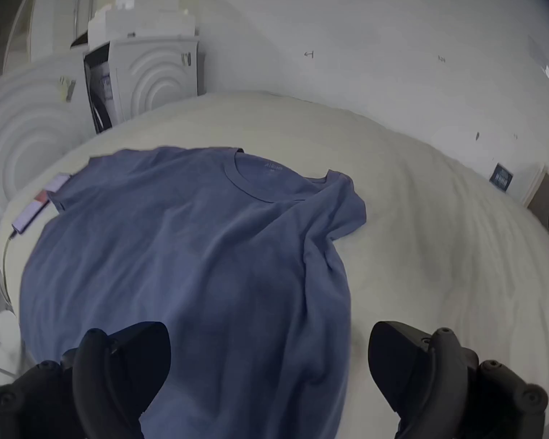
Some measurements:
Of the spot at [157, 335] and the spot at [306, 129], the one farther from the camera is the spot at [306, 129].
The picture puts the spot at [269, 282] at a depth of 0.16 metres.
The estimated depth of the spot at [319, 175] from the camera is 0.33 metres.
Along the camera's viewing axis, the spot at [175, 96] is 0.85 metres out.
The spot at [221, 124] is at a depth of 0.48 metres.
